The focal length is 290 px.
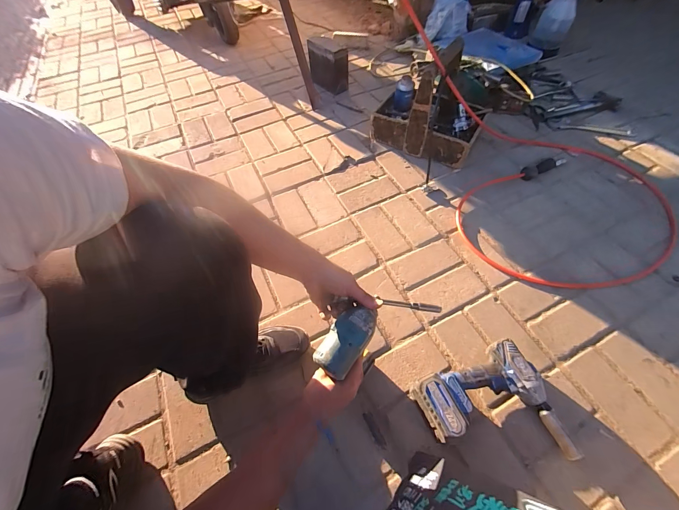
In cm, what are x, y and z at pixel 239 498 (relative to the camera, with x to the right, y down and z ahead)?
(-10.9, 26.5, 31.2)

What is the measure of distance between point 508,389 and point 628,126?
1.120 meters

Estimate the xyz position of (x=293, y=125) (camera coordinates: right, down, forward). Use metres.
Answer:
(-0.181, -0.518, 1.137)

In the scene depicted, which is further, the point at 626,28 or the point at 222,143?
the point at 626,28

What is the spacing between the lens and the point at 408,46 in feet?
4.602

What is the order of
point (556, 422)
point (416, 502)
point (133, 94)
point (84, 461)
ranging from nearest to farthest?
point (416, 502) < point (84, 461) < point (556, 422) < point (133, 94)

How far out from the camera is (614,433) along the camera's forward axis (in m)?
0.546

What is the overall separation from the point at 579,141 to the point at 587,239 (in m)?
0.439

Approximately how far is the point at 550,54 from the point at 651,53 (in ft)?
1.524

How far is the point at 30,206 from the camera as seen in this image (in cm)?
16.9

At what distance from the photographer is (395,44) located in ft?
4.698

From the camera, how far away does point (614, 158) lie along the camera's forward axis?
94.2 cm

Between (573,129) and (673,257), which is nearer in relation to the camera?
(673,257)

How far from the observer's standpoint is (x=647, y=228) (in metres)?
0.793

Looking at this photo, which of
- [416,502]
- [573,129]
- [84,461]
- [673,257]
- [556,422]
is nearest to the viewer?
[416,502]

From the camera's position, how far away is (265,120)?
3.809ft

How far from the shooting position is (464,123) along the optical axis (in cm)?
96.7

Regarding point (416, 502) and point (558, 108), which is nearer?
point (416, 502)

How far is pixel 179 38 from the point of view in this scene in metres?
1.678

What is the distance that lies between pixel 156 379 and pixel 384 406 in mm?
501

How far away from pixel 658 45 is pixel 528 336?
1702mm

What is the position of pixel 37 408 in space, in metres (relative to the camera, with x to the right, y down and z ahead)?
(-0.209, 0.106, 0.197)

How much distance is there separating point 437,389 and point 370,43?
64.32 inches
